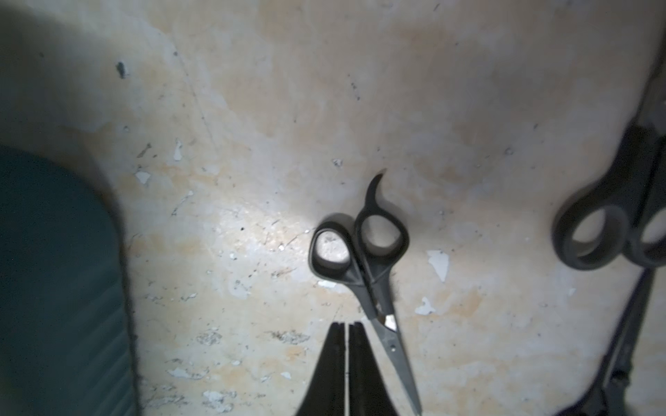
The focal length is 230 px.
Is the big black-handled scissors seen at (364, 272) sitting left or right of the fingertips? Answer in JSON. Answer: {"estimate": "right"}
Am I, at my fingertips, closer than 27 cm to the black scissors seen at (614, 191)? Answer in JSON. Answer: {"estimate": true}
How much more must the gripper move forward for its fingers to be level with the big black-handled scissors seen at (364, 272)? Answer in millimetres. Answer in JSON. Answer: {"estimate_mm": 38}
